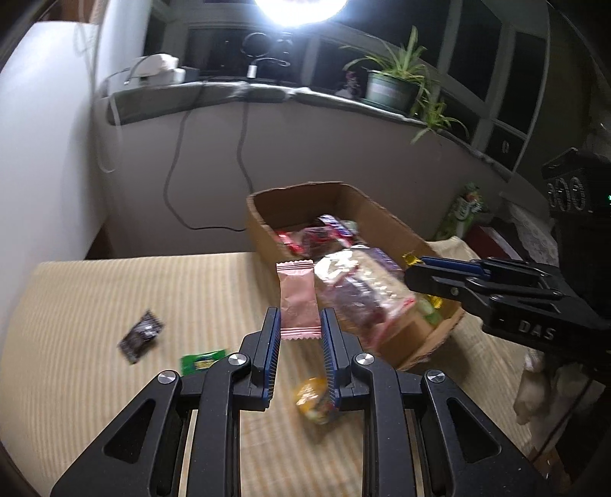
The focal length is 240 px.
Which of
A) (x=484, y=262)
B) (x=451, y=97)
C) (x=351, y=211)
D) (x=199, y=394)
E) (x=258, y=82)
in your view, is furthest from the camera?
(x=451, y=97)

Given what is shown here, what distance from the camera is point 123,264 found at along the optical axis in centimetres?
22.9

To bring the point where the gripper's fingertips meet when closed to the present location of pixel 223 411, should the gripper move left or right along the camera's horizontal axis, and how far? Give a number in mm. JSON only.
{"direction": "left", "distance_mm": 22}

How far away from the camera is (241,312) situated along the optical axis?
226mm

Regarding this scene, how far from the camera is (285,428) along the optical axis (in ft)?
0.49

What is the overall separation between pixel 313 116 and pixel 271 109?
9.8 centimetres

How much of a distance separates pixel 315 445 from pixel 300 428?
0.02 m

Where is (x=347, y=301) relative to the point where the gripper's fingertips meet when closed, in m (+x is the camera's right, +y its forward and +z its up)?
(0.037, 0.049, -0.003)

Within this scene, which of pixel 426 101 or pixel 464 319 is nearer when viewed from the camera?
pixel 464 319

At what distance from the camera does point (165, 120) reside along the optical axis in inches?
14.85

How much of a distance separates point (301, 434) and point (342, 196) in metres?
0.33

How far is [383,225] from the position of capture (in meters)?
0.32

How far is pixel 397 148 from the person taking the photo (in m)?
0.57

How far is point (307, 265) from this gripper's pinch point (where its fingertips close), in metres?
0.03

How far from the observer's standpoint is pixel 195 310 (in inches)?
8.42

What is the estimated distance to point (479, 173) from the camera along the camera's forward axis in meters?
0.70

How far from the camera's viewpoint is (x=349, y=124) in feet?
1.65

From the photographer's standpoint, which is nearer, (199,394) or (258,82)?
(199,394)

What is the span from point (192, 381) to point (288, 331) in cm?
5.9

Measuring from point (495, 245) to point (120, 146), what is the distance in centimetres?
116.6

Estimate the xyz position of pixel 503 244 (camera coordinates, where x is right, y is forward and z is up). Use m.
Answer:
(0.799, 0.671, 0.036)

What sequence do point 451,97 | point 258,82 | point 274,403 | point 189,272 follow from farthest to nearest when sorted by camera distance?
point 451,97 > point 258,82 > point 189,272 > point 274,403

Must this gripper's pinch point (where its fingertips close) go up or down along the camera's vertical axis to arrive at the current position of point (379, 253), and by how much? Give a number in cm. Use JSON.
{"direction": "up", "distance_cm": 3.5}

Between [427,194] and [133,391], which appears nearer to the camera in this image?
[133,391]

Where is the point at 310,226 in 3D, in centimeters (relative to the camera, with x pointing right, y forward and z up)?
(1.4, 35.4, 4.1)

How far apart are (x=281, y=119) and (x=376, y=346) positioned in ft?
1.58

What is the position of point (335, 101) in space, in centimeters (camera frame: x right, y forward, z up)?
(7.9, 45.5, 34.9)
